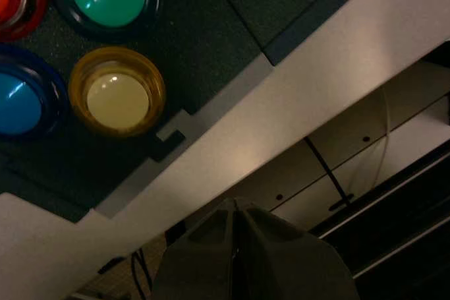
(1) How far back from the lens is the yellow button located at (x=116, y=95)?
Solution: It's 9.2 cm away.
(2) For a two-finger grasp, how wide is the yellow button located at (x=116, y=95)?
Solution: I'd estimate 1.9 cm.
